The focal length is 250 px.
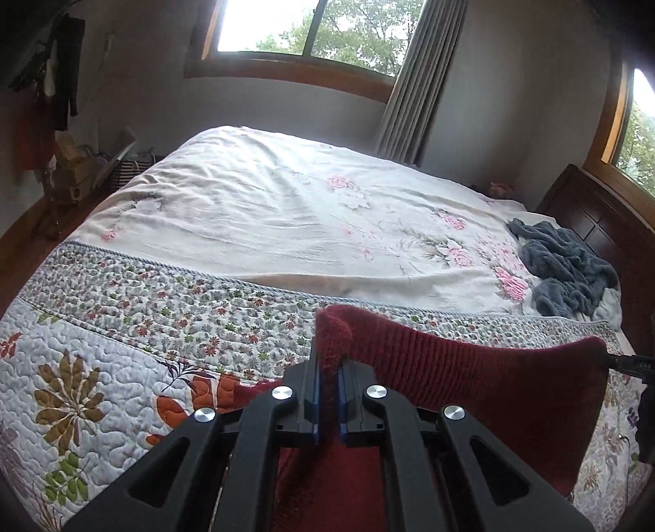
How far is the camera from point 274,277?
39.8 cm

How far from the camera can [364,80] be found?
1.232 m

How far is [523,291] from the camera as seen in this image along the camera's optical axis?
0.548m

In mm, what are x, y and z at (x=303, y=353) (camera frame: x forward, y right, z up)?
(318, -32, -98)

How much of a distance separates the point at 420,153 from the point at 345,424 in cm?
169.2

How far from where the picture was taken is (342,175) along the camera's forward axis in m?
0.820

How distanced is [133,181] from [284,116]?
1178mm

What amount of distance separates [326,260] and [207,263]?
217 millimetres

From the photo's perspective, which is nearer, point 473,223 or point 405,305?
point 405,305

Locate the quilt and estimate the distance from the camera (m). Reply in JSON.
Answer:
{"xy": [123, 348], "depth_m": 0.222}

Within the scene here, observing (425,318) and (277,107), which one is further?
(277,107)

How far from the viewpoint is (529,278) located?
61.2cm

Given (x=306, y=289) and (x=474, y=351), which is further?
(x=306, y=289)

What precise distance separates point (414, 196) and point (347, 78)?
1.072 meters

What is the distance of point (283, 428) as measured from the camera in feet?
0.217

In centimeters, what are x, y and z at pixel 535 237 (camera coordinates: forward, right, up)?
(74.5, 83.7, 16.7)

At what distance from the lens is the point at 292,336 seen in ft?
1.095

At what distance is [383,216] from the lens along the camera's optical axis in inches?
26.61

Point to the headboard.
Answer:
(592, 221)
